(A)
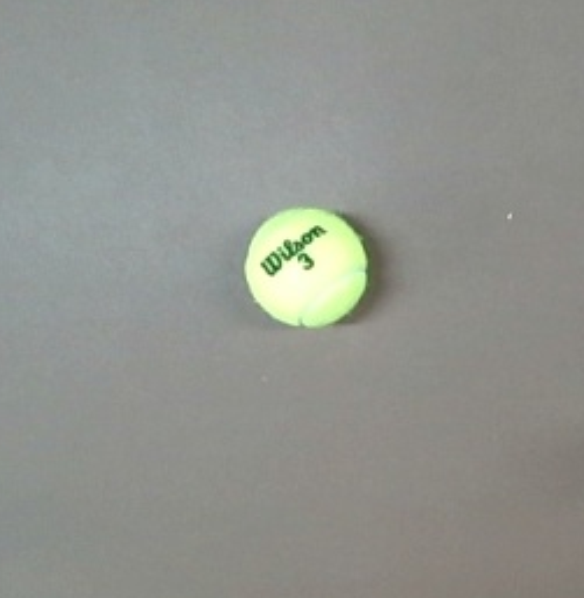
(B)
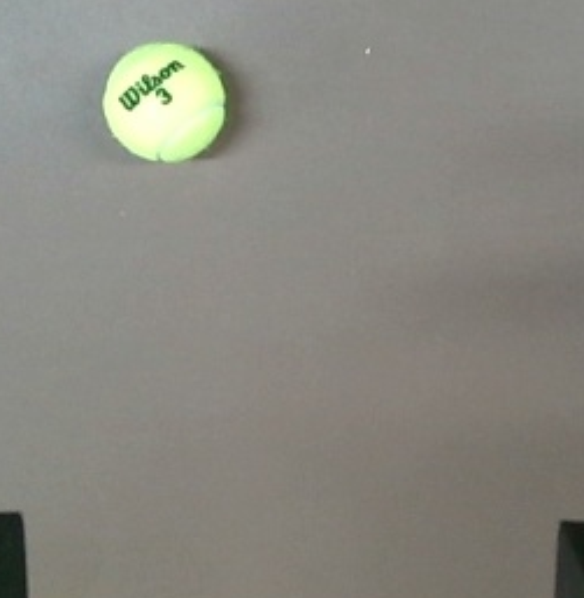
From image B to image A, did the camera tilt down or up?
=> Up
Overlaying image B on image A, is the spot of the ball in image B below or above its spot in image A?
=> Above
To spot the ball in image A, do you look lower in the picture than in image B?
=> Yes
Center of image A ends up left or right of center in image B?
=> Left
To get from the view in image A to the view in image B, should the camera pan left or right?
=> Right
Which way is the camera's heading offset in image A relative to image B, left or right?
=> Left
